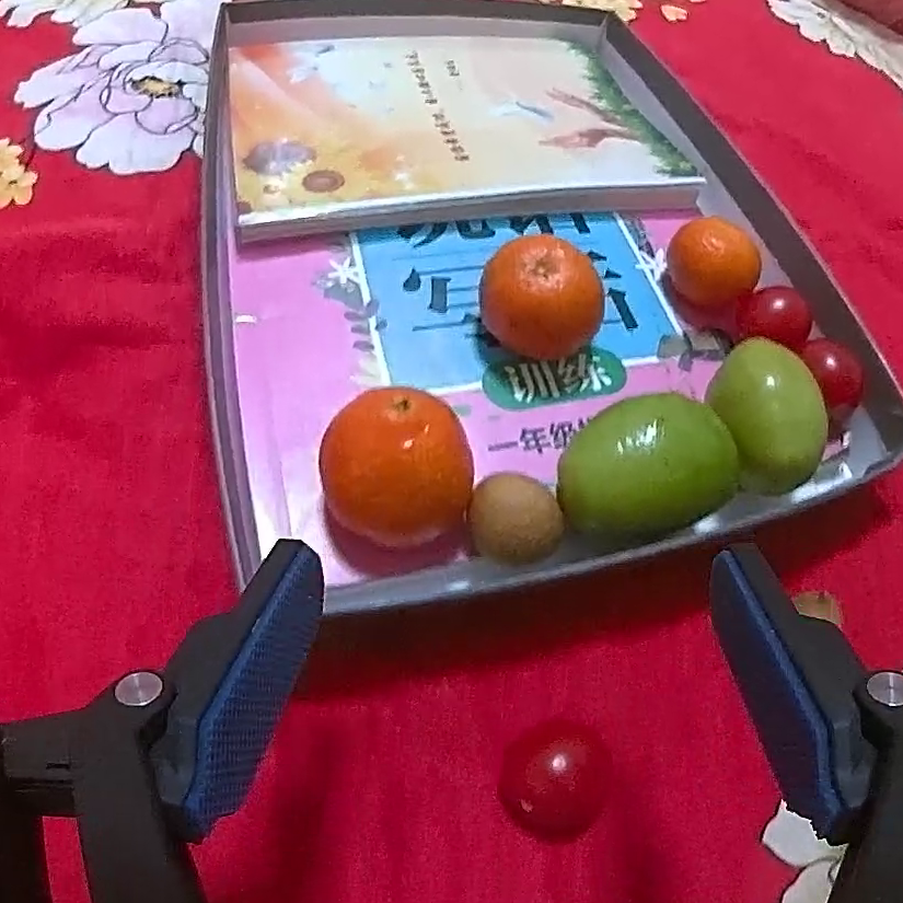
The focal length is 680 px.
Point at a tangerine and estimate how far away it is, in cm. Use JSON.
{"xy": [393, 458], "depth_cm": 15.9}
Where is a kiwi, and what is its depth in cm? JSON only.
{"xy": [514, 512], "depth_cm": 17.2}
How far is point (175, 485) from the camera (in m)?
0.177
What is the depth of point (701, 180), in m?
0.295
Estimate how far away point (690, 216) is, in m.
0.301
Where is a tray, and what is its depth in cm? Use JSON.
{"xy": [308, 324], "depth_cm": 21.8}
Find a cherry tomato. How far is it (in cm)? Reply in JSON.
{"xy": [776, 314], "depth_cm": 24.1}
